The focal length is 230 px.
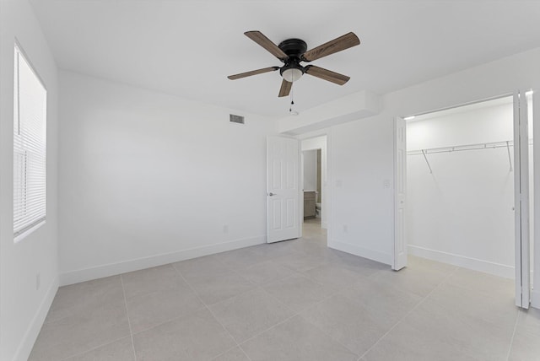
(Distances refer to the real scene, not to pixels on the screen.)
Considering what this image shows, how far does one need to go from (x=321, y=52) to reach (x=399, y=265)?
297 centimetres

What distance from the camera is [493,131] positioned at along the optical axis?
314 centimetres

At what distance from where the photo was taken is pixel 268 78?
2875mm

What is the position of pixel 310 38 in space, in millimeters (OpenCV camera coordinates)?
(367, -1300, 2061)

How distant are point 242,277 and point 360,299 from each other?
1.41 m

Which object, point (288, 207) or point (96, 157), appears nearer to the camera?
point (96, 157)

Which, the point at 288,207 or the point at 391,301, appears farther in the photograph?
the point at 288,207

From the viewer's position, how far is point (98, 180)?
2.90 metres

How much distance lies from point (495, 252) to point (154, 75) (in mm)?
5050

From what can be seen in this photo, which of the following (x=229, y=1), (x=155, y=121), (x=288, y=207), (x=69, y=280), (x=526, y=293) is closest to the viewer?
(x=229, y=1)

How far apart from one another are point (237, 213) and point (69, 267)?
2.36 m

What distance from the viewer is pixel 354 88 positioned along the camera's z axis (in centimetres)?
317

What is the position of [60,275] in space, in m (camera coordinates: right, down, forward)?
(-2.47, 1.12, 2.65)

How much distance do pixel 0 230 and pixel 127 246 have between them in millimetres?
1993

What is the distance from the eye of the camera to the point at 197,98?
3572 millimetres

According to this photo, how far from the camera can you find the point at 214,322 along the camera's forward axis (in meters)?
1.98

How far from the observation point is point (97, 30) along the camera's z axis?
2008 millimetres

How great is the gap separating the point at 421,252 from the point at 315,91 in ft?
10.3

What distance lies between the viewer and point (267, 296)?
95.6 inches

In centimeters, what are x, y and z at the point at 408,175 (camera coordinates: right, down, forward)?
(244, -10, 396)

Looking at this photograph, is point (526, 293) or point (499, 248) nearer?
point (526, 293)

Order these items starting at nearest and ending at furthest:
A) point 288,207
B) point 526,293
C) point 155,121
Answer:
point 526,293 < point 155,121 < point 288,207

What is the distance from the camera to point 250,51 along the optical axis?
2.27 metres
